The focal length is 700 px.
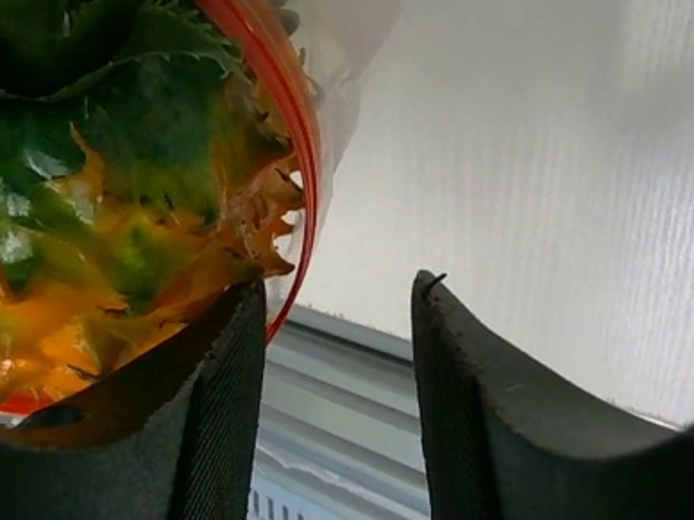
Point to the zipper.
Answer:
(270, 79)

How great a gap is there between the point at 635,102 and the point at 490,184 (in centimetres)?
6.3

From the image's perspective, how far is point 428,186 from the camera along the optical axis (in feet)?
0.979

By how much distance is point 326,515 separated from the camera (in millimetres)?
396

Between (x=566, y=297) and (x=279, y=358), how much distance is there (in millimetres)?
164

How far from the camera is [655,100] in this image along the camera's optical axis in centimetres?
24.0

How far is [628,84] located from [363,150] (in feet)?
0.374

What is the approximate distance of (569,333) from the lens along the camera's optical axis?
0.931 feet

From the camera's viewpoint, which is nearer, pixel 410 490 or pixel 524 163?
pixel 524 163

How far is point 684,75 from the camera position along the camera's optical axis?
233 mm

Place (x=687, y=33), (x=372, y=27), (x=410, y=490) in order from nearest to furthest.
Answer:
(x=687, y=33) < (x=372, y=27) < (x=410, y=490)

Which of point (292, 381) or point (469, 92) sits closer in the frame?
point (469, 92)

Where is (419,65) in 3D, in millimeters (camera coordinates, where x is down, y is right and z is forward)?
(-81, 29, 283)

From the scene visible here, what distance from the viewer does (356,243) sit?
328 millimetres

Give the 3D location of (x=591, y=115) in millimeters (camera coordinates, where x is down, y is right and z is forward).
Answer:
(-54, 88, 253)

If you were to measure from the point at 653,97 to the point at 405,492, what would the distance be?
0.223 meters

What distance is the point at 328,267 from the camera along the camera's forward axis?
34.2cm

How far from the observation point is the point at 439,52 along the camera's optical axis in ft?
0.909

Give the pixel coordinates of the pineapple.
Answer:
(29,229)
